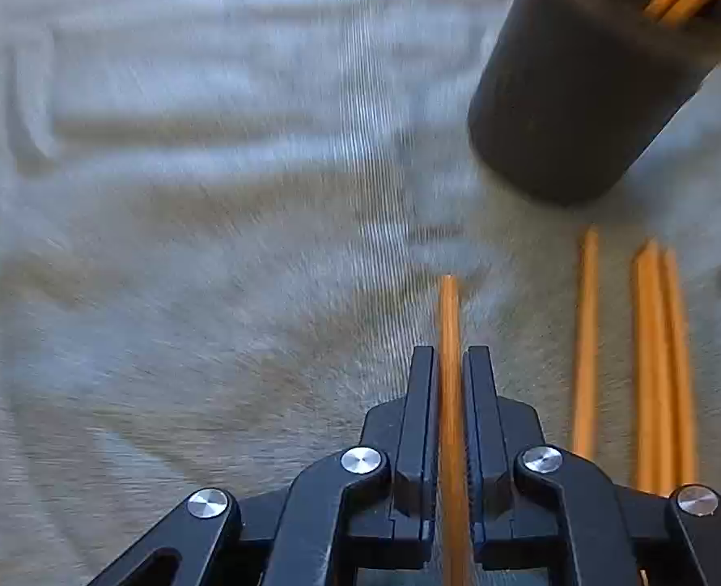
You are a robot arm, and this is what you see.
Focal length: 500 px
Is the spot at pixel column 173, row 138 nearer to the point the photo was taken from than the spot at pixel column 277, row 382?
1) No 2) Yes
Answer:
1) No
which of the spot at pixel column 525, row 163 and the spot at pixel column 351, row 459 does the camera see from farther away
1) the spot at pixel column 525, row 163 2) the spot at pixel column 351, row 459
Answer:
1) the spot at pixel column 525, row 163
Guess how far the spot at pixel column 129, row 290 is from the lens.
1) 6.5 in 2) 23.6 in 3) 12.4 in 4) 3.4 in
Answer:
1) 6.5 in
